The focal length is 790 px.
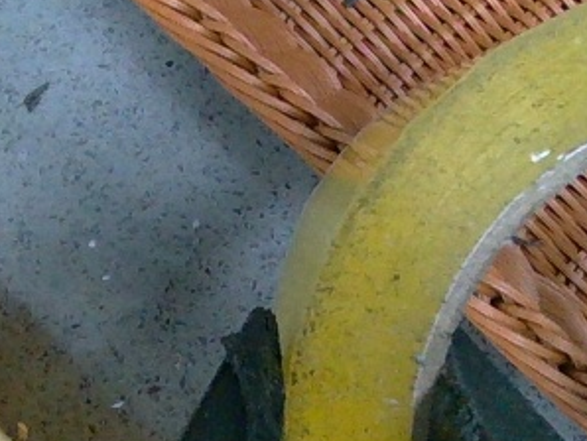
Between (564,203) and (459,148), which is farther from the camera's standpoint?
(564,203)

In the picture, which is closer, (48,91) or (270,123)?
(270,123)

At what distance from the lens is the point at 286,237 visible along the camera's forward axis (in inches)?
10.70

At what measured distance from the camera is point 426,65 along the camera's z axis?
0.273 meters

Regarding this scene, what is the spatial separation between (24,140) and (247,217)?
0.281 feet

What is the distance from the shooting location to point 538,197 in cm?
8.6

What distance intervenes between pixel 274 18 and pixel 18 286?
129 mm

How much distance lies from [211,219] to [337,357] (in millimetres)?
192

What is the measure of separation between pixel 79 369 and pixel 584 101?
216 millimetres

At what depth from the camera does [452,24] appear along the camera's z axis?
0.898ft

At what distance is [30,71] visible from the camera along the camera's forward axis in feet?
0.935

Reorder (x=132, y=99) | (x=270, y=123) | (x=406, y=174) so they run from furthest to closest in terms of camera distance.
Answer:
1. (x=132, y=99)
2. (x=270, y=123)
3. (x=406, y=174)

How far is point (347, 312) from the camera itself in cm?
8.5

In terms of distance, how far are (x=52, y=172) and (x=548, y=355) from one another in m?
0.176

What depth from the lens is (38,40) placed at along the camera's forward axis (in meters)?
0.287

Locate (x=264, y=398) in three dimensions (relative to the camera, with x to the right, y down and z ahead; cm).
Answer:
(-0.3, 1.8, 8.1)

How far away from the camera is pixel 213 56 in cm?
21.4

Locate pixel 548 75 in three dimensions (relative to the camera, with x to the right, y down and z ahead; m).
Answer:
(0.027, -0.016, 0.084)

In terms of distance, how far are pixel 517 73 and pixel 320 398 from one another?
1.60 inches

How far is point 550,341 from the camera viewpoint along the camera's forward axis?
0.198m

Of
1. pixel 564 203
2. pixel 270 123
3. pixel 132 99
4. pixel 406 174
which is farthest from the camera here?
pixel 132 99

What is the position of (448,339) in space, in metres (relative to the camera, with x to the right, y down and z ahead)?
(0.017, 0.013, 0.086)

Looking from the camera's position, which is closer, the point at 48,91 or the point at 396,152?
the point at 396,152
